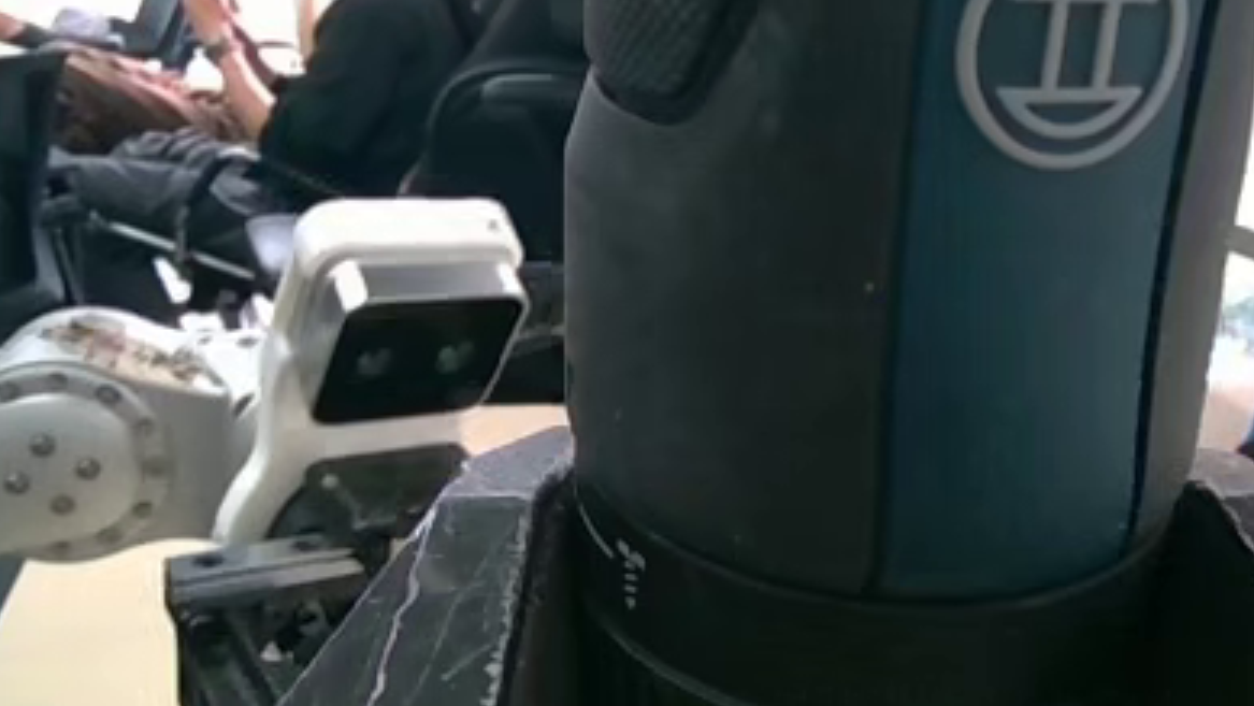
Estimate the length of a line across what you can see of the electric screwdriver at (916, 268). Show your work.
Real span ≈ 3.6 cm
Opposite edges: (567, 252), (1221, 282)
Span in the image = √((1221 - 567)² + (282 - 252)²) = 655 px
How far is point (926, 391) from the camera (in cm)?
6.4
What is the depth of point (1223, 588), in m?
0.073
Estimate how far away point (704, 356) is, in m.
0.066
